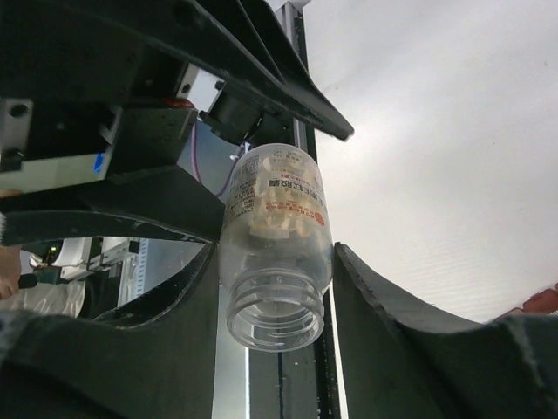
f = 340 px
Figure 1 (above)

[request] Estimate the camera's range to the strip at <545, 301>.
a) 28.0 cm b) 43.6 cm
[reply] a) 28.0 cm
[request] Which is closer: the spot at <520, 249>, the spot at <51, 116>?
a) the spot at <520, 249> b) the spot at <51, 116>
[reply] b) the spot at <51, 116>
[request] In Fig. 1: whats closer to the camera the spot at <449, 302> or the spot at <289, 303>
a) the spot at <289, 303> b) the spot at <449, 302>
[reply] a) the spot at <289, 303>
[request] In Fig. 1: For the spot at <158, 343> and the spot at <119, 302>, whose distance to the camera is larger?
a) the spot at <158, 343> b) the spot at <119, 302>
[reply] b) the spot at <119, 302>
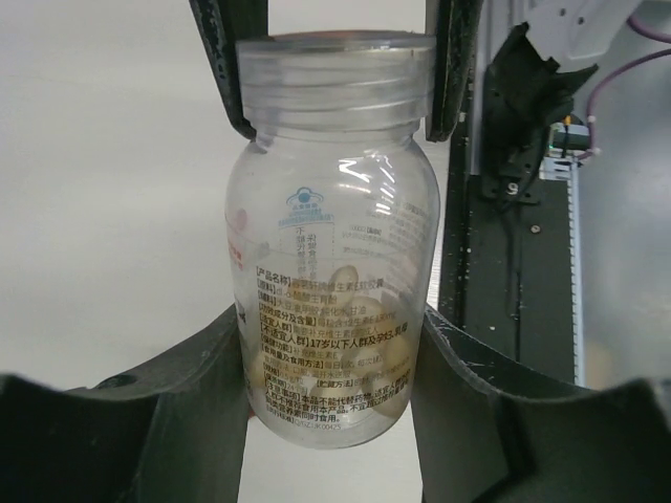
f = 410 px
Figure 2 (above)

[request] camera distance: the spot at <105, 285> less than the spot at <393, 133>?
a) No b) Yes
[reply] a) No
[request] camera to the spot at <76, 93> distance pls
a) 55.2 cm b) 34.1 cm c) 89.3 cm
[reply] a) 55.2 cm
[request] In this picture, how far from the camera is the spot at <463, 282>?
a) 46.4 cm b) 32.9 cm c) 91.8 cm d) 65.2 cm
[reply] a) 46.4 cm
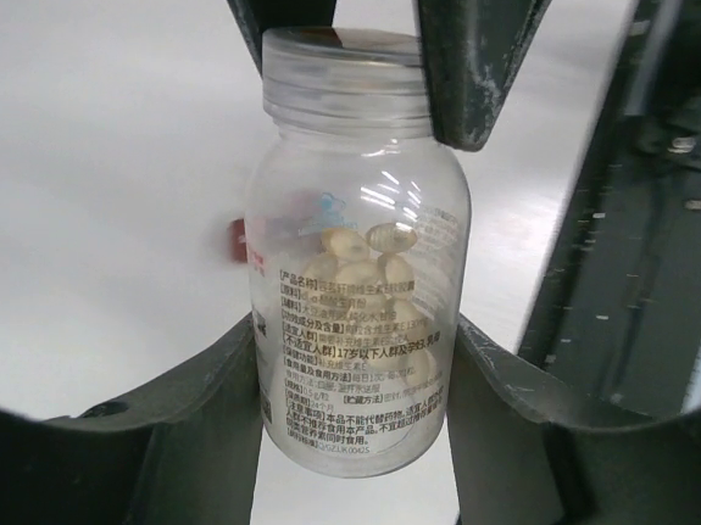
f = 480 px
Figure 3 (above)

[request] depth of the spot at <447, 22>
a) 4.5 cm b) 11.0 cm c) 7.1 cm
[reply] c) 7.1 cm
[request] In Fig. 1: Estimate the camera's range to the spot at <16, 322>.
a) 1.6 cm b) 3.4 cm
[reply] b) 3.4 cm
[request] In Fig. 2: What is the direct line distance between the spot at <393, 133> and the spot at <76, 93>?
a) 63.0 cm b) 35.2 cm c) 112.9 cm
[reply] a) 63.0 cm
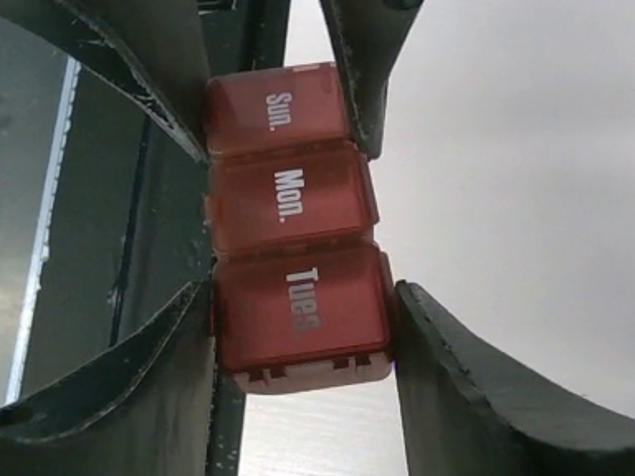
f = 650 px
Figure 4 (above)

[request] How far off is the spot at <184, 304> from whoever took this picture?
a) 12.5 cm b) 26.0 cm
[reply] a) 12.5 cm
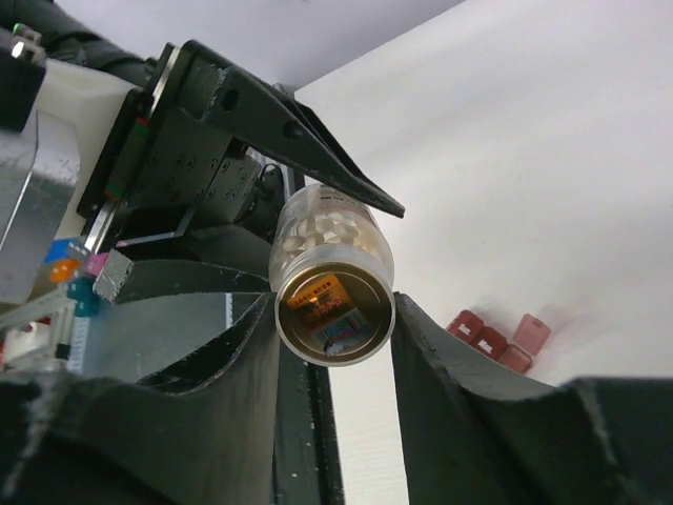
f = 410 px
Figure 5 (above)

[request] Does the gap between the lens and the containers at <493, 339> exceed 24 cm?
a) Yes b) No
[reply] a) Yes
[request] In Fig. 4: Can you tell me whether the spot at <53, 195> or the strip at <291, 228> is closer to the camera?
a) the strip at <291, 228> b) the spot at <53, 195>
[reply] a) the strip at <291, 228>
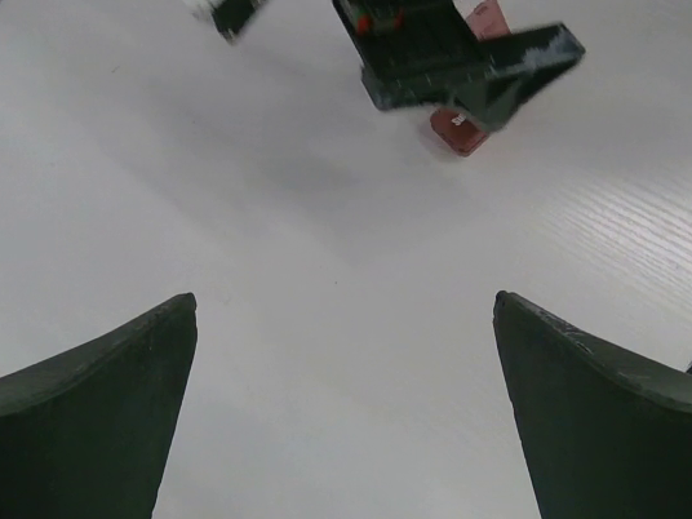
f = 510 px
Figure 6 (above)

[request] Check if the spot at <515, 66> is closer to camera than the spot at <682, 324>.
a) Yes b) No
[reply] a) Yes
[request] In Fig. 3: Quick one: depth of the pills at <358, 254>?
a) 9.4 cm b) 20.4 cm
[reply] a) 9.4 cm
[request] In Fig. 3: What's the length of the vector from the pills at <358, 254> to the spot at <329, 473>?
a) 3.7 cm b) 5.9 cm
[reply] b) 5.9 cm
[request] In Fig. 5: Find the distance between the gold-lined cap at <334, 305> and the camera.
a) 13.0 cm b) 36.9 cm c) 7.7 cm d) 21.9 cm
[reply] a) 13.0 cm
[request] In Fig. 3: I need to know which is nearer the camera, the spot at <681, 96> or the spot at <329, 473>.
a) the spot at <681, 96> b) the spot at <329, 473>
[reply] b) the spot at <329, 473>
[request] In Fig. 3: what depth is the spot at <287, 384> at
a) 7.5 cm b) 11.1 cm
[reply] b) 11.1 cm
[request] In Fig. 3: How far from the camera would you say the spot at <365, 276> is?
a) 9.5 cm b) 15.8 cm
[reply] a) 9.5 cm
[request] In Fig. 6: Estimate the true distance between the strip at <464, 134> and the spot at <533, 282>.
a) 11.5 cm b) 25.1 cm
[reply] a) 11.5 cm
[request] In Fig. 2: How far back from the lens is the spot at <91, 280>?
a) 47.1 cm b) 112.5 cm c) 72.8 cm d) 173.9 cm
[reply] a) 47.1 cm
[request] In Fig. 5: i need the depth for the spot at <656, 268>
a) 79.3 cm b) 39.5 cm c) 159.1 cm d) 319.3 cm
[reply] b) 39.5 cm
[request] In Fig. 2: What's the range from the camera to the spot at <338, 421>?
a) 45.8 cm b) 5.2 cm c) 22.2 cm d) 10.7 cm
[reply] d) 10.7 cm
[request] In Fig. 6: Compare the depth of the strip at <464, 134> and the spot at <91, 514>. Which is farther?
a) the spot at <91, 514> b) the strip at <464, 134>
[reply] b) the strip at <464, 134>
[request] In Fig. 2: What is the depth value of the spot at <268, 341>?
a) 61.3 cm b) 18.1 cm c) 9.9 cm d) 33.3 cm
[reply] c) 9.9 cm
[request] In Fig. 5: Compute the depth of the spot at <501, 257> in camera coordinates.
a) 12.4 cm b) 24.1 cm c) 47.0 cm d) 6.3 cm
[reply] c) 47.0 cm
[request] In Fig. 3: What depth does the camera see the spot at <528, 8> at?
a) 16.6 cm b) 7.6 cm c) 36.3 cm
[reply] b) 7.6 cm
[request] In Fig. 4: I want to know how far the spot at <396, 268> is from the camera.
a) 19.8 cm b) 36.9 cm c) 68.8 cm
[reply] b) 36.9 cm
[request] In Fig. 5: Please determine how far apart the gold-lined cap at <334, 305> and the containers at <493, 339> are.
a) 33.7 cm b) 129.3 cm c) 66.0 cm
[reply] a) 33.7 cm
